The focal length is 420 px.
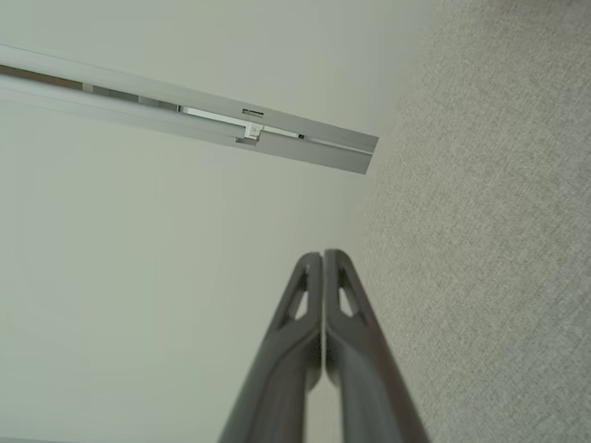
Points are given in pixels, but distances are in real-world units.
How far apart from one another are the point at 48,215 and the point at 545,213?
85.0 cm

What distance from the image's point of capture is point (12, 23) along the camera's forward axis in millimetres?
633

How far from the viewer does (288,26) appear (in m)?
0.651

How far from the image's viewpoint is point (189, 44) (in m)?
0.660

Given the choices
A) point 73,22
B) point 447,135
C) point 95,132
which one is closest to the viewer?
point 447,135

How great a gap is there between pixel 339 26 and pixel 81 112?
44.3cm

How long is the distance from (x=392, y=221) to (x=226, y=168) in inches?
19.60

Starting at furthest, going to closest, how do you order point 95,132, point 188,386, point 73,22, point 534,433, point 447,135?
point 188,386 > point 95,132 > point 73,22 > point 447,135 > point 534,433

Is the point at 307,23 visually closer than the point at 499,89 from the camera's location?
No

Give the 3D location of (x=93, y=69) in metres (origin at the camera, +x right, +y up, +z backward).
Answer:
(-0.318, 0.239, -0.674)

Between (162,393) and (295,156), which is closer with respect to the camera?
(295,156)

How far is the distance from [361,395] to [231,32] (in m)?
0.675

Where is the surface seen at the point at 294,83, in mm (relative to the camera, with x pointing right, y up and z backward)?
(-1, 227, -697)

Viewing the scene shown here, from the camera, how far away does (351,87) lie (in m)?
0.705

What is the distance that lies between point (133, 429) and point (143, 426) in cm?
3.2

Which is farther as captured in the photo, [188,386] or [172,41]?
[188,386]

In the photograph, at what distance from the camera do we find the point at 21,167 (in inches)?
29.65

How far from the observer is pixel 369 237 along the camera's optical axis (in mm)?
368

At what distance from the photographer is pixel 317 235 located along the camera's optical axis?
0.857 meters

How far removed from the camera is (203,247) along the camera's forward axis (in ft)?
2.831

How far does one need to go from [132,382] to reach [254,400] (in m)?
1.140

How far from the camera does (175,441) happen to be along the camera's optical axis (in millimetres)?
1208

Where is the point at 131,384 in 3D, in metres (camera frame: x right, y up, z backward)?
(-0.415, -0.413, -1.068)
